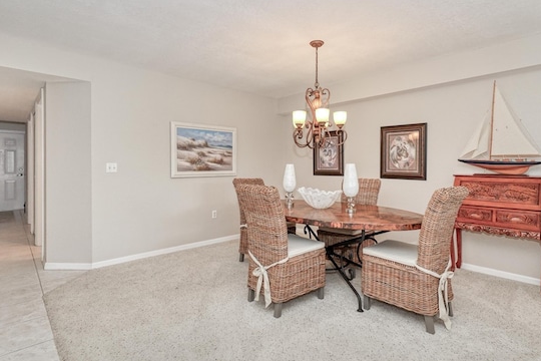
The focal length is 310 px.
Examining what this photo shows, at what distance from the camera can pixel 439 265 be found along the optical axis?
204 centimetres

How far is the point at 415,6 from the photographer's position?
223 cm

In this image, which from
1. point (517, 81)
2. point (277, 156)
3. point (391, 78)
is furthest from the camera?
point (277, 156)

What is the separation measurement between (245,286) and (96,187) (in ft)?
6.64

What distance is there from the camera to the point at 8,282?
3049 mm

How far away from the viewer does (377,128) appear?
161 inches

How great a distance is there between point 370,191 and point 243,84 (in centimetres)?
234

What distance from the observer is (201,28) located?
2.65 metres

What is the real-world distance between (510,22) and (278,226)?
2.52m

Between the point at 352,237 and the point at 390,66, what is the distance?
2.07 metres

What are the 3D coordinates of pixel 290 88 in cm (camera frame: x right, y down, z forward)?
(30, -139, 464)

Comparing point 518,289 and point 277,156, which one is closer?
point 518,289

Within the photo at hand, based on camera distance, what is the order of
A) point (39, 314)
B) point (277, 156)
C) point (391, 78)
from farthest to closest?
point (277, 156) → point (391, 78) → point (39, 314)

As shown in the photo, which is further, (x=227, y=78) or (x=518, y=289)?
(x=227, y=78)

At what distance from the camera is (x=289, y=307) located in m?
2.43

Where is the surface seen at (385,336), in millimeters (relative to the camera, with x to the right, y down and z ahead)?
(756, 1025, 1986)

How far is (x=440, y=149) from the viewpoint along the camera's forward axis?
3481mm

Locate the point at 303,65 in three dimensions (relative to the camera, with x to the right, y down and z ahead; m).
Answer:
(0.39, -1.35, 3.60)

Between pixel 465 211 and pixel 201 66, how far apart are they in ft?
10.8

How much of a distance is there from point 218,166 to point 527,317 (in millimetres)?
3712

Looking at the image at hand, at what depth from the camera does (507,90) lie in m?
2.98

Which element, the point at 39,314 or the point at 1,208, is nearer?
the point at 39,314

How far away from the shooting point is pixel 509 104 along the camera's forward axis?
2.96 metres
